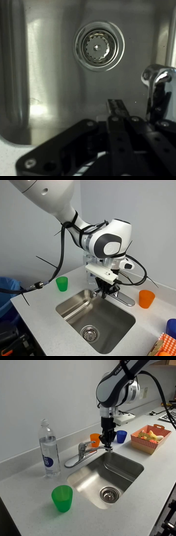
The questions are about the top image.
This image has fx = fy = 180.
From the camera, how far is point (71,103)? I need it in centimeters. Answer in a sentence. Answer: I'd say 43.8 centimeters.
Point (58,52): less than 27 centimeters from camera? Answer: no
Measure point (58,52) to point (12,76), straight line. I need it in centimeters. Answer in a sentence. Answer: That's roughly 11.5 centimeters.
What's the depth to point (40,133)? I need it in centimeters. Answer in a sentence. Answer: I'd say 40.8 centimeters.
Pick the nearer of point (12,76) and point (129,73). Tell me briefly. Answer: Looks like point (12,76).
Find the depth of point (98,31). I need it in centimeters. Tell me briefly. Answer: About 42.0 centimeters.
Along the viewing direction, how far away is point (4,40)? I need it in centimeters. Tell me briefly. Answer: 34.7 centimeters, roughly.
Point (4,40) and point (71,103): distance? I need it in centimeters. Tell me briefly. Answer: Close to 20.1 centimeters.
